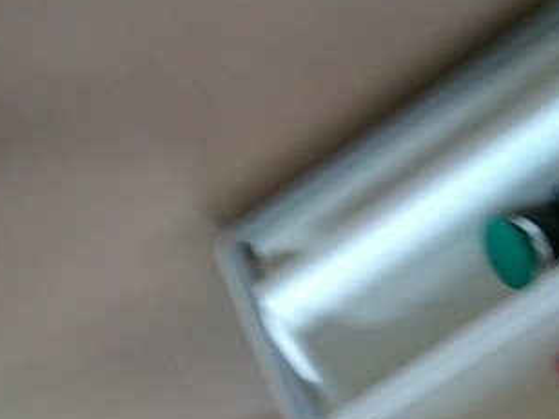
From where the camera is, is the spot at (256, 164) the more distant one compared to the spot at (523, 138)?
yes
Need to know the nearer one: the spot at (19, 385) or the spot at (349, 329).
The spot at (349, 329) is the nearer one.
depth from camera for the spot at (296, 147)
Maybe 403mm.
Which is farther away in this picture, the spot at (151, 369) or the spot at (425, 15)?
That's the spot at (151, 369).
